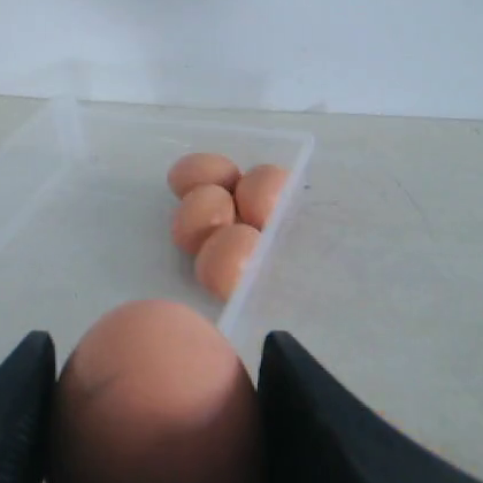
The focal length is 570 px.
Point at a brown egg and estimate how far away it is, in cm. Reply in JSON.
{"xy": [155, 435], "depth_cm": 9.1}
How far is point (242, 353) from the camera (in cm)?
36.0
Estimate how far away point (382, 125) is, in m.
0.534
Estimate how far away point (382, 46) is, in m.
0.489
